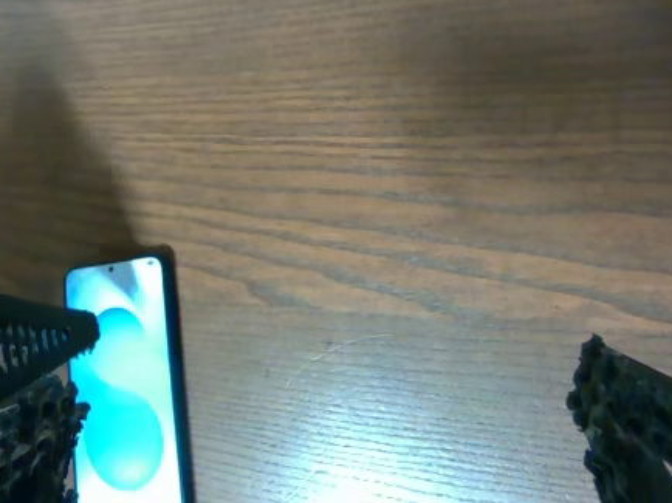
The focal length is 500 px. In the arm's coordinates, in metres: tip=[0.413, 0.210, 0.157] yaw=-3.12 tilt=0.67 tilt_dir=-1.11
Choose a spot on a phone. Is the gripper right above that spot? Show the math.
Phone: pixel (132, 395)
Where the gripper would land: (411, 346)
Offset right in the image ≈ -0.157 m
Offset up in the image ≈ -0.032 m
Image right, in the arm's axes = (cos(yaw), sin(yaw)) = (cos(-3.12), sin(-3.12)) = (-1.000, -0.022)
Image up, in the arm's axes = (-sin(yaw), cos(yaw)) = (0.022, -1.000)
Move = offset right · image right + offset up · image up = -0.157 · (-1.000, -0.022) + (-0.032) · (0.022, -1.000) = (0.156, 0.035) m
Target = tip + move = (0.413, 0.210) + (0.156, 0.035) = (0.569, 0.245) m
Distance to move = √(0.156² + 0.035²) = 0.160 m
Lined up (within 0.02 m)? 0.160 ≥ 0.02, so no
